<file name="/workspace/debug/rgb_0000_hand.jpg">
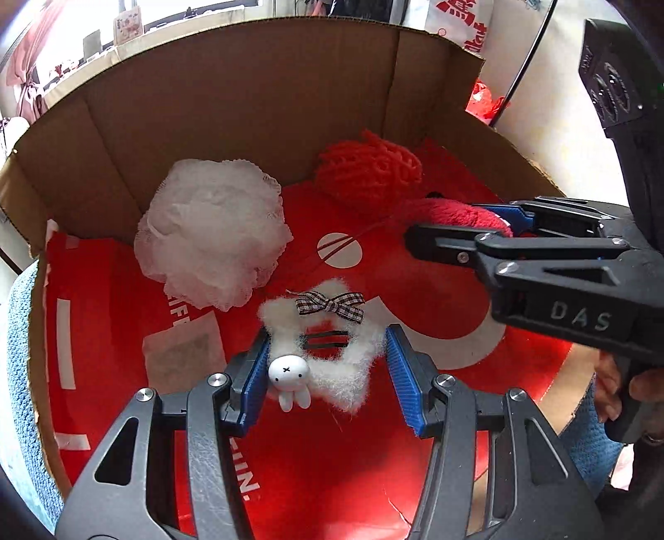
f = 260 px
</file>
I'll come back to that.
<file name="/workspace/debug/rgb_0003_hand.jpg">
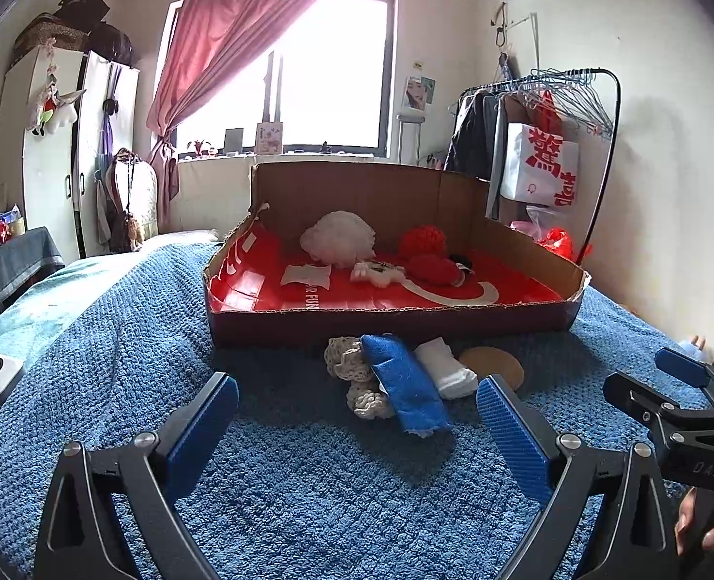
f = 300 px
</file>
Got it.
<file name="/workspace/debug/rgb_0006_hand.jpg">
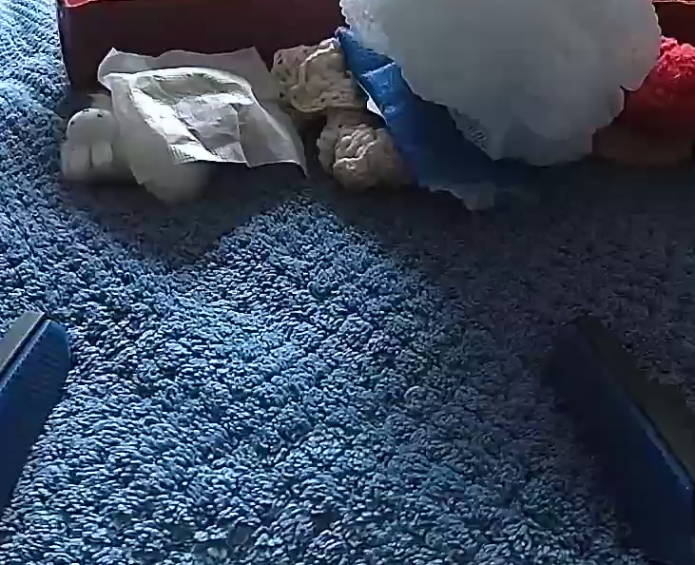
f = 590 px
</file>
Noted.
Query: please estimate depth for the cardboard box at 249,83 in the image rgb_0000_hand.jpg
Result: 11.9 cm
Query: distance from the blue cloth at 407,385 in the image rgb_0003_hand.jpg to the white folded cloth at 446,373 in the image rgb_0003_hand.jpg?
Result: 4.1 cm
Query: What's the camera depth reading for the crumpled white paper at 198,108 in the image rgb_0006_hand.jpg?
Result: 15.6 cm
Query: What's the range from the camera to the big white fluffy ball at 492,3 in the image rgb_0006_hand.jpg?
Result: 11.8 cm
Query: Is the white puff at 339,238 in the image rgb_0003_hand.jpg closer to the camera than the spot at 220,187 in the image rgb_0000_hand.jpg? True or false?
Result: false
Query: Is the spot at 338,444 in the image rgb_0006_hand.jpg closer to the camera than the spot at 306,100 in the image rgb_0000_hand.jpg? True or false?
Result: true
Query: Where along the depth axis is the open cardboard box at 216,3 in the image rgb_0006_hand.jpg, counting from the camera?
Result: 18.5 cm
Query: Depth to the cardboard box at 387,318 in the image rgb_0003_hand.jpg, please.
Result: 21.2 cm
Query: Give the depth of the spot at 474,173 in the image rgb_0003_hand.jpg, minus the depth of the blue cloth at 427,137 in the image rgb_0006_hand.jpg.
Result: 101.6 cm
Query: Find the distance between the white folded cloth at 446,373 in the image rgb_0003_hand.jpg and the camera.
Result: 19.1 cm
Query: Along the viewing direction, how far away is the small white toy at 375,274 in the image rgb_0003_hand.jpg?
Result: 33.9 cm
